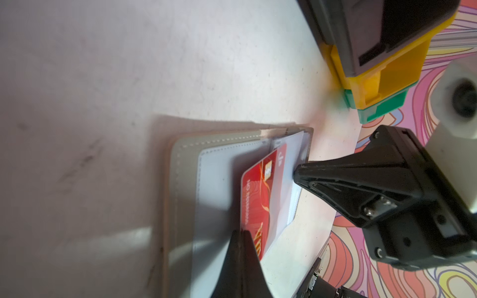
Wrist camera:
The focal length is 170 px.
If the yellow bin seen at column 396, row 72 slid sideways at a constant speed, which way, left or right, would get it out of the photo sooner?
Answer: right
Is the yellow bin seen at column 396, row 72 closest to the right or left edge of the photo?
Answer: right
